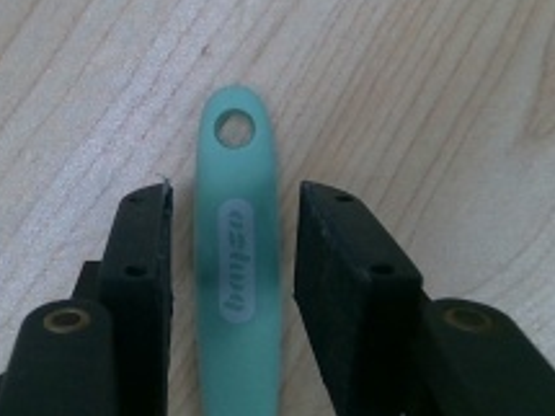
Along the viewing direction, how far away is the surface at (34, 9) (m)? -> approx. 0.112 m
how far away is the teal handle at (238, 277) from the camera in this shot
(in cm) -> approx. 11.6 cm
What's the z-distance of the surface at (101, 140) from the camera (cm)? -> approx. 11.6 cm
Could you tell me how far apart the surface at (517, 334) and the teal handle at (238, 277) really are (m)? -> approx. 0.057 m
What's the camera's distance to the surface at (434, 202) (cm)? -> approx. 12.4 cm
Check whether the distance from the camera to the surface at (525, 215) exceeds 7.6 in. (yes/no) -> no
